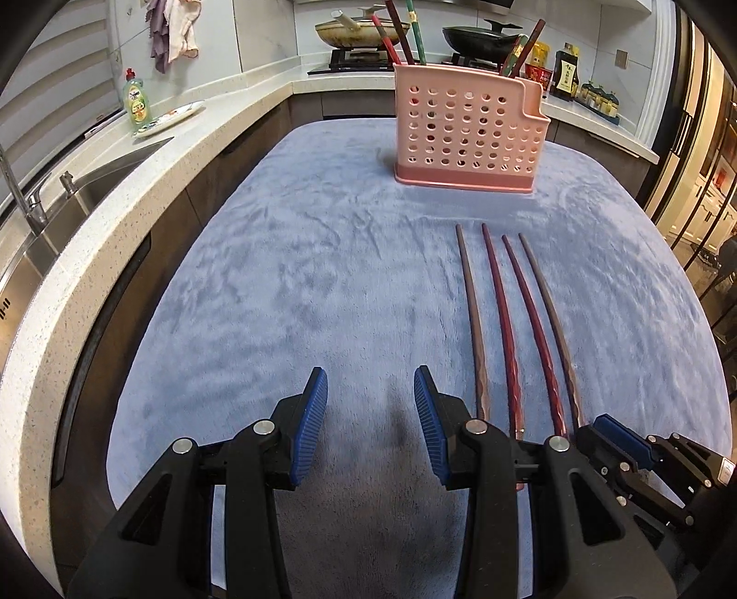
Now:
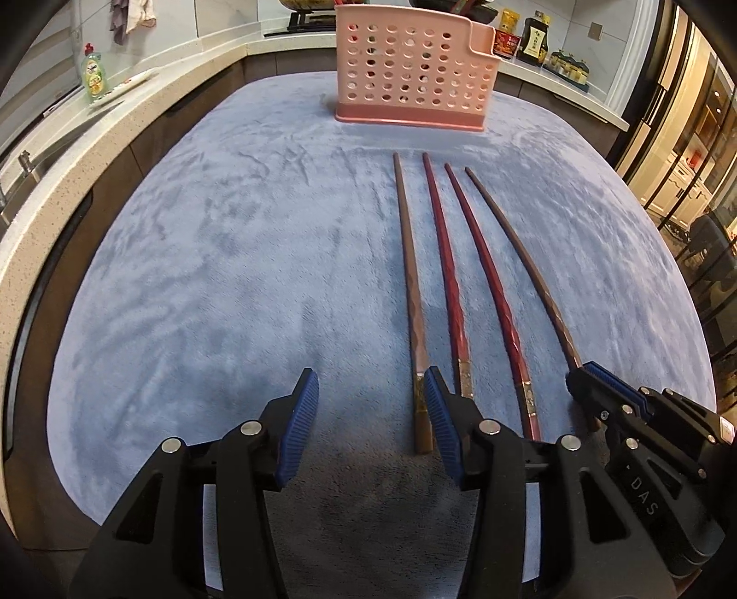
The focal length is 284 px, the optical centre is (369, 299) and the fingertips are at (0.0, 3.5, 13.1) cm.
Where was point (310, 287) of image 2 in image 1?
[392, 365]
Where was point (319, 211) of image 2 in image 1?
[394, 288]
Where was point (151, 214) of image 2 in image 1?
[219, 271]
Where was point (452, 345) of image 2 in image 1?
[510, 417]
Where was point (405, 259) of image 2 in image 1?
[473, 339]
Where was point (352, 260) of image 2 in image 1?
[428, 340]
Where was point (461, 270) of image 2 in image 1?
[519, 348]
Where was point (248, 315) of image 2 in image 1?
[338, 390]
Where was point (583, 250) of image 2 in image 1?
[620, 317]
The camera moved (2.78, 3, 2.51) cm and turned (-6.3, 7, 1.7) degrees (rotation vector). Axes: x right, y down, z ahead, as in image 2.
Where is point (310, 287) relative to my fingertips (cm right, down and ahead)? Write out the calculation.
Same point in image 1: (392, 365)
Lens distortion: small
Corrected for the turn = (392, 365) rotated by (6.3, -7, -1.7) degrees = (359, 332)
Shift in x = 359 - 310 = 49 px
Pixels from centre = 359 - 369 = -10 px
Depth = (focal length * move right - pixels from centre * move ahead) / shift = (284 * 2.78 - (-10) * 2.51) / 49 = (789.52 - (-25.1)) / 49 = 814.62 / 49 = 16.6 cm
Right of the camera = (x - centre x) * depth / focal length = (310 - 369) * 16.6 / 284 = -3.4 cm
Down from the camera = (y - centre y) * depth / focal length = (287 - 299) * 16.6 / 284 = -0.7 cm
From the fingertips = (right, down, depth) - fingertips = (-3.4, -0.7, 16.6) - (0.0, 3.5, 13.1) = (-3.4, -4.2, 3.5) cm
Between the fingers? no
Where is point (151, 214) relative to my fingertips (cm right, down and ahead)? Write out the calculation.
Same point in image 1: (219, 271)
Lens distortion: too large to triangulate
Estimated depth: about 19.1 cm
Right of the camera: about -19.6 cm
Down from the camera: about -7.6 cm
From the fingertips = (right, down, depth) - fingertips = (-19.6, -7.6, 19.1) - (0.0, 3.5, 13.1) = (-19.6, -11.1, 6.0) cm
Between the fingers? no
